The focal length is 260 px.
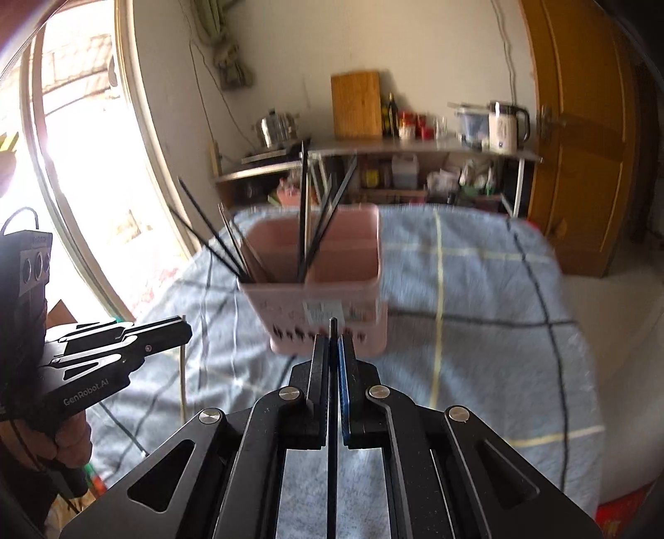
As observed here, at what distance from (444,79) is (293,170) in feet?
3.502

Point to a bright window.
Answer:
(83,145)

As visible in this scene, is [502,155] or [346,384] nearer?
[346,384]

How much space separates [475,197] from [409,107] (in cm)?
66.1

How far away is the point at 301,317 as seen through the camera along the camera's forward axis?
10.42 inches

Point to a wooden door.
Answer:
(581, 145)

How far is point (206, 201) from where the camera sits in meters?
1.431

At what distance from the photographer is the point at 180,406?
0.257 m

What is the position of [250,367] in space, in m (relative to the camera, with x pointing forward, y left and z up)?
(0.296, 0.101, -0.111)

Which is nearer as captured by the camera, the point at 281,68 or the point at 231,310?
the point at 231,310

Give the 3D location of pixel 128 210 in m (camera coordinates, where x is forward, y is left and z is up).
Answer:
(2.991, 3.173, 1.065)

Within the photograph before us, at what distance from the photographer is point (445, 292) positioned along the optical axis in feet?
1.090

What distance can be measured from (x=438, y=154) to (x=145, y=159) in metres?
1.743

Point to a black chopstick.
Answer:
(333, 415)

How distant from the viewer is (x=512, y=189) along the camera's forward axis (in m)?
1.083

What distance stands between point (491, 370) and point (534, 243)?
0.311 metres

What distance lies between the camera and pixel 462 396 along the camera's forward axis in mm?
215

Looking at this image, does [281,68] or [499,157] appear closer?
[499,157]

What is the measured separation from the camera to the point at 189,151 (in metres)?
1.214

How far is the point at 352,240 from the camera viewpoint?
0.288 meters
